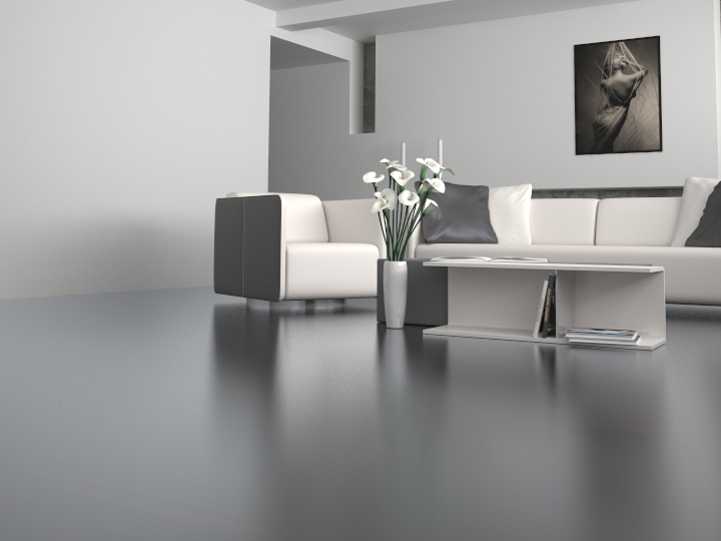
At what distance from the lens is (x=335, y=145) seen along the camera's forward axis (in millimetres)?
9231

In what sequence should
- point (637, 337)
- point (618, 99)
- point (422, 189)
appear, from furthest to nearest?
point (618, 99), point (422, 189), point (637, 337)

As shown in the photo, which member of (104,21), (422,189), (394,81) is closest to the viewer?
(422,189)

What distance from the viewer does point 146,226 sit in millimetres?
6671

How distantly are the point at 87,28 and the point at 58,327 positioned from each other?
9.47 feet

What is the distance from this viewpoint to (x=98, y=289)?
20.6 ft

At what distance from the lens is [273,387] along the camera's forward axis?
8.38ft

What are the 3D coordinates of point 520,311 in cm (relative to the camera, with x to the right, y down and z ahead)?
(72, 18, 407)

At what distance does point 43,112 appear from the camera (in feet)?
19.0

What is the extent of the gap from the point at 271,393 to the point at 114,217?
4.28 m

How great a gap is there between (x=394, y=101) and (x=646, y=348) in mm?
5730

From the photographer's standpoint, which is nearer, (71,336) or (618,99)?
(71,336)

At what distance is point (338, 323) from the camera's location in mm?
4409

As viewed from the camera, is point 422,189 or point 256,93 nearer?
point 422,189

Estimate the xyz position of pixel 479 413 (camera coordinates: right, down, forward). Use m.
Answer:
(0.29, 0.34, 2.24)

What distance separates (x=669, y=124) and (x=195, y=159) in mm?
4002

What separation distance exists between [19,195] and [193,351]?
2.97 m

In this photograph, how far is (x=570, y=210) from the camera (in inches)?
241

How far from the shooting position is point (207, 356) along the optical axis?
3163 mm

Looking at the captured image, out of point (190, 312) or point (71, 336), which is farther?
point (190, 312)

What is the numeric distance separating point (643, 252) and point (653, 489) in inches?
154

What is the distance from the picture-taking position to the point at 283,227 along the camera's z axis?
5014mm

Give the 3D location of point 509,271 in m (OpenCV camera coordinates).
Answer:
(0.68, 0.00, 4.09)
